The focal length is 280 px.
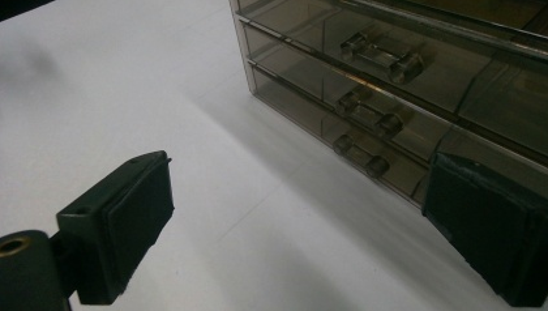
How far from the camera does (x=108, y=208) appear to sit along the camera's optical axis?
6.3 centimetres

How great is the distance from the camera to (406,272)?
14.8 centimetres

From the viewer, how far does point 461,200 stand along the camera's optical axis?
7.7 centimetres

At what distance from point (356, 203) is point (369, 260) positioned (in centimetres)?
3.5

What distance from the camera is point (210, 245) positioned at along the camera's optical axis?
6.75 inches

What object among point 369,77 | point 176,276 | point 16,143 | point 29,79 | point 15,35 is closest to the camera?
point 369,77

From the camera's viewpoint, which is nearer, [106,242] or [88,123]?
[106,242]

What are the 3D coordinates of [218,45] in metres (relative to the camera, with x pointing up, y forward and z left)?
(0.121, 0.310, 0.061)

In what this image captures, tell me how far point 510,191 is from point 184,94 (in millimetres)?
250

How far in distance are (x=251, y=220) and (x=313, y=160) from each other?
60 millimetres

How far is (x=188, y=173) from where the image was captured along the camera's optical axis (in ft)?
0.68

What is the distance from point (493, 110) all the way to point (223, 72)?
227 mm

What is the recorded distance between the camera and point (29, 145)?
0.805ft

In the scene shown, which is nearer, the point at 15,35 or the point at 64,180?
the point at 64,180

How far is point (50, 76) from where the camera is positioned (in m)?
0.31

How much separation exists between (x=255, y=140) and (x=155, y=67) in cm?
15.8

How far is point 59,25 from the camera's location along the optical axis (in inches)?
15.10

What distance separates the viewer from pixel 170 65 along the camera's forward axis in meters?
0.30

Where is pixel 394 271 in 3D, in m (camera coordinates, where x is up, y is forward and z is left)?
(-0.061, 0.149, -0.064)

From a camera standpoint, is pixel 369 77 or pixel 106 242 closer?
pixel 106 242

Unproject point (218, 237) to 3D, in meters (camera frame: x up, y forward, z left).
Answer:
(-0.050, 0.174, 0.034)

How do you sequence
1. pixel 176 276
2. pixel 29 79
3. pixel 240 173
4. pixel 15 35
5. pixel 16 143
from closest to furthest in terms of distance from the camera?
1. pixel 176 276
2. pixel 240 173
3. pixel 16 143
4. pixel 29 79
5. pixel 15 35

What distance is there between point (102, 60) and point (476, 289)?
385mm
